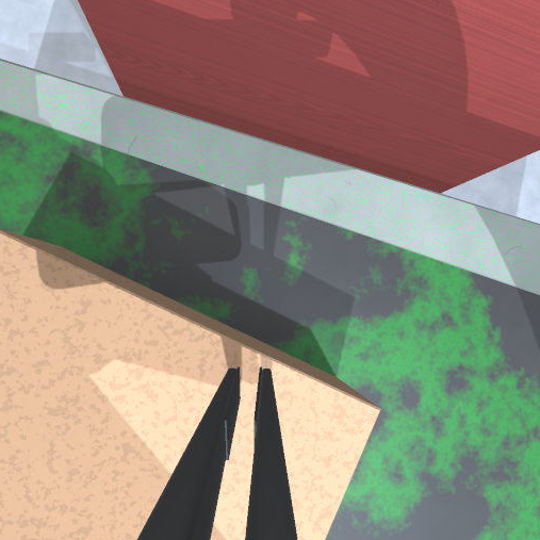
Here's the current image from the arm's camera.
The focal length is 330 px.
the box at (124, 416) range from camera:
11.8 cm
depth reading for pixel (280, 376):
12.8 cm
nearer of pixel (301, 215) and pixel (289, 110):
pixel (301, 215)
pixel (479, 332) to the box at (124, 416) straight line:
20.2 cm
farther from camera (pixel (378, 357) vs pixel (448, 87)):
pixel (448, 87)
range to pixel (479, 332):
20.2 cm
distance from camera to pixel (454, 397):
19.6 cm
